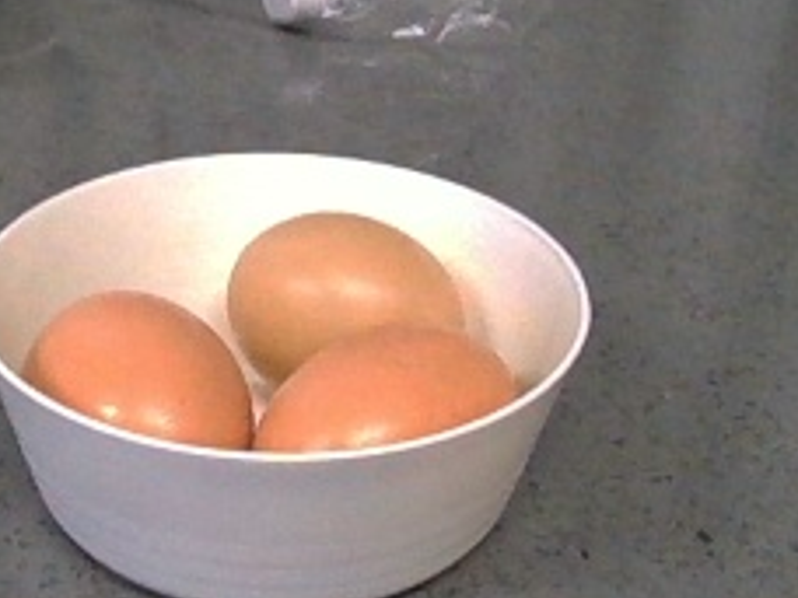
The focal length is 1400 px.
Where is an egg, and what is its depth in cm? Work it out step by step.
Location: (127, 358)
Opposite edges: (44, 330), (249, 399)
Apparent span = sqrt((249 - 44)**2 + (399 - 330)**2) = 216 px
Actual span ~ 4.1 cm
Depth = focal length * actual span / apparent span = 1400 * 4.1 / 216 = 26.6 cm
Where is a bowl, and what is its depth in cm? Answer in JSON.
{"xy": [215, 529], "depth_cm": 23.5}
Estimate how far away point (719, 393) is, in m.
0.327
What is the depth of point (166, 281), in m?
0.314
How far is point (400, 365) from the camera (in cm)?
25.0
